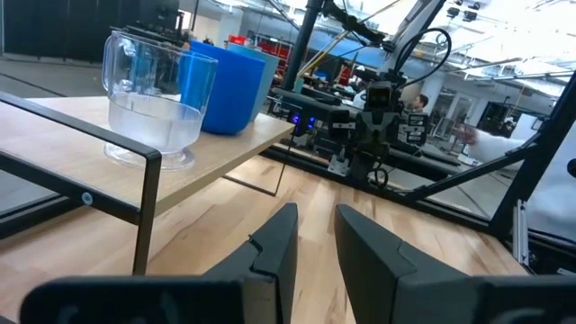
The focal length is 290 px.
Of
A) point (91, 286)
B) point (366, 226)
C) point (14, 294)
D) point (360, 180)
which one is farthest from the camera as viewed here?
point (360, 180)

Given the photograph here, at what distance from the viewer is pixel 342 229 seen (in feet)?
0.296

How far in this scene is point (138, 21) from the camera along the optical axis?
4.370m

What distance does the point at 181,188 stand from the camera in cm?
20.3

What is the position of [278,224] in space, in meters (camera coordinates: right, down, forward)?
(-0.004, 0.017, 0.086)

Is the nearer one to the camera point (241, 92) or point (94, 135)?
point (94, 135)

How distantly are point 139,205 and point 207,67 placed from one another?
0.122 meters

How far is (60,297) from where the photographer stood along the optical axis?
0.116ft

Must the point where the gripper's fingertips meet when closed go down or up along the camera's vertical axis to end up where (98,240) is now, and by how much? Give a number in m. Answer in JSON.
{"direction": "down", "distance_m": 0.067}

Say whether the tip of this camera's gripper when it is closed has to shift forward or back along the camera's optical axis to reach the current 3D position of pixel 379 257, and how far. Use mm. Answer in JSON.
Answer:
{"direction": "back", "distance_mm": 44}

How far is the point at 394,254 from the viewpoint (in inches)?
2.63

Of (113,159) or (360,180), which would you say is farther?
(360,180)

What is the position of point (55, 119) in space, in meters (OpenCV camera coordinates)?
(-0.133, -0.026, 0.162)

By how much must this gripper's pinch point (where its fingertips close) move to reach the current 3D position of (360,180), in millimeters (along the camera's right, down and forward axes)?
(178, 23, 680)

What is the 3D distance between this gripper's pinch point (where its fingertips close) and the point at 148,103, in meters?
0.169

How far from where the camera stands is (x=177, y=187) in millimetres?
202

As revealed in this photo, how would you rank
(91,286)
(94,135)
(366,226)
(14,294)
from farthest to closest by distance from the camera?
(14,294) → (94,135) → (366,226) → (91,286)

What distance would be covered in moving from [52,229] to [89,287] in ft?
1.266

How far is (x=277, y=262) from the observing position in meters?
0.063

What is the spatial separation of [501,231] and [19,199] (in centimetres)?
97.3

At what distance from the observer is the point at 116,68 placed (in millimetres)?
213

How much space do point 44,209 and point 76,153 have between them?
195 mm

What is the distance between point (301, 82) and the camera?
1.283m

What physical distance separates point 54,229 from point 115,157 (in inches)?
7.65

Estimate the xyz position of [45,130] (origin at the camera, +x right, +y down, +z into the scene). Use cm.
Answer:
(-18.9, -2.7, 22.2)

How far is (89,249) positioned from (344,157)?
655mm

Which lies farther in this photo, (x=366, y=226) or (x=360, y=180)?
(x=360, y=180)
